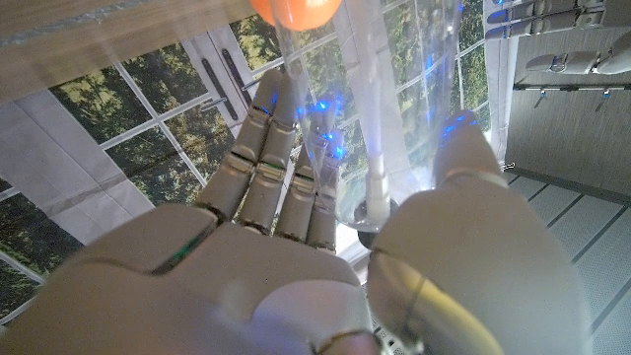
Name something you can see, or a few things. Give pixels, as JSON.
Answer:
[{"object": "clear bottle", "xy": [395, 108]}]

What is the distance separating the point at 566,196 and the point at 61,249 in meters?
2.602

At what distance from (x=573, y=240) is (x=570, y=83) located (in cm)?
91.6

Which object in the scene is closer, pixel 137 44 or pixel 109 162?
pixel 137 44

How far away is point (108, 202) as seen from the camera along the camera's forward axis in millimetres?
474

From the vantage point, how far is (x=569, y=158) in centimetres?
158.6

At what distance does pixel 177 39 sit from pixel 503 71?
39.28 inches

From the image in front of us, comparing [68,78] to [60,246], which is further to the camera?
[60,246]

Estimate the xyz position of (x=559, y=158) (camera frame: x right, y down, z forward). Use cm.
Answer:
(177.7, -18.5, 163.4)

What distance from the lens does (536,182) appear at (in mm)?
1790

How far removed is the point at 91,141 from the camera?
429 millimetres

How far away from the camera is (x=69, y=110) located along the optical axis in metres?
0.403

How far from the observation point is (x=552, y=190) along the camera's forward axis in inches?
66.14

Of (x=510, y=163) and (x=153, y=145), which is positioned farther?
(x=510, y=163)

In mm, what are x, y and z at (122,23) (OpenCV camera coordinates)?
(-213, -163, 240)

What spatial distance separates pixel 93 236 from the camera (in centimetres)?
48.4

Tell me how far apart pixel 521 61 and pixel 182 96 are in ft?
7.021

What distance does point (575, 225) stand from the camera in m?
1.430
